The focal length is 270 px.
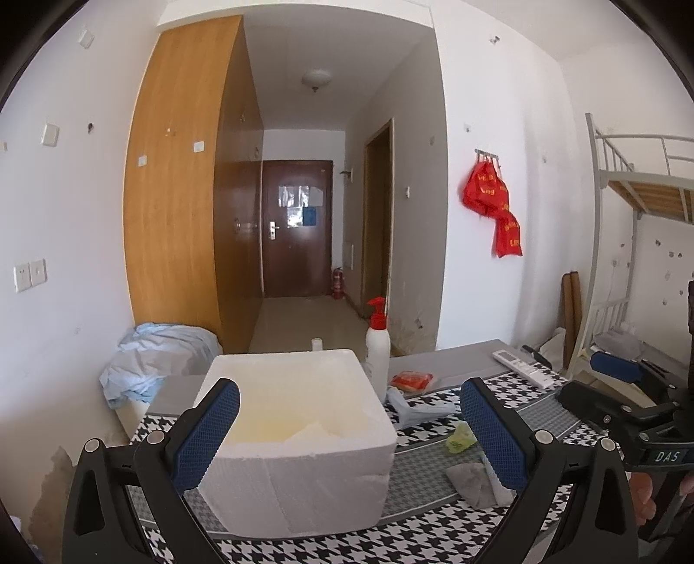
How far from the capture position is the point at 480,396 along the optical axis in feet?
0.29

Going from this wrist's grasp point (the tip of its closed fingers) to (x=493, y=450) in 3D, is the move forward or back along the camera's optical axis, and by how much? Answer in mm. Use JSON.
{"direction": "back", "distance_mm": 58}

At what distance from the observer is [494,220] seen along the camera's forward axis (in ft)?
4.75

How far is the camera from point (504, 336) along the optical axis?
1.73 meters

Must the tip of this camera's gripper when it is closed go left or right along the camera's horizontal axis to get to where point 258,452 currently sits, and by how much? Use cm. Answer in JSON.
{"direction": "left", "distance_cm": 6.7}

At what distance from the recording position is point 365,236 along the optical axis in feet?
9.28

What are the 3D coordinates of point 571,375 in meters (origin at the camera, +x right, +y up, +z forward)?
(1.327, -0.443, 1.138)

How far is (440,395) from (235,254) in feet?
5.83

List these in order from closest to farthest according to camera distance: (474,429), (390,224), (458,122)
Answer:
(474,429)
(458,122)
(390,224)

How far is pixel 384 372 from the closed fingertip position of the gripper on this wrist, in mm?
337

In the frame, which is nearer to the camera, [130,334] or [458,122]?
[130,334]

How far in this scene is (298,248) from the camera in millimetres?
3785

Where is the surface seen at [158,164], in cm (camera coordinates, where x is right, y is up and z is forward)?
(-102.6, 73.7, 102.1)

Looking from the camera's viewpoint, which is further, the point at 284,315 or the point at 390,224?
the point at 284,315

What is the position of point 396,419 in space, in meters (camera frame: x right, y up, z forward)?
(0.082, -0.204, 0.428)

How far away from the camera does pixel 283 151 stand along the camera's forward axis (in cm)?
333.8

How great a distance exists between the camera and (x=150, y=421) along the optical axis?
354 mm

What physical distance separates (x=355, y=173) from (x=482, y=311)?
2329mm

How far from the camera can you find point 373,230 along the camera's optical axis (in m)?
2.82

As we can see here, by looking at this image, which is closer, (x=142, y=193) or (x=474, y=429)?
(x=474, y=429)

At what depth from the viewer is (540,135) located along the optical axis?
1.36m

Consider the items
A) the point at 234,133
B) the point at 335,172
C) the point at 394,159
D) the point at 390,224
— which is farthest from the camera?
the point at 335,172

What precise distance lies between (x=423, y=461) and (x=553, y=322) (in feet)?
7.59

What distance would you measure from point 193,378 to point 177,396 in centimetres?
7.8

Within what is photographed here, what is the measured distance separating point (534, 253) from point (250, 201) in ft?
8.82

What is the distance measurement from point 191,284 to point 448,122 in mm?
1715

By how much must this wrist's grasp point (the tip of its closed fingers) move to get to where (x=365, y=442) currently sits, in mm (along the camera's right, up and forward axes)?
(13, -72, 53)
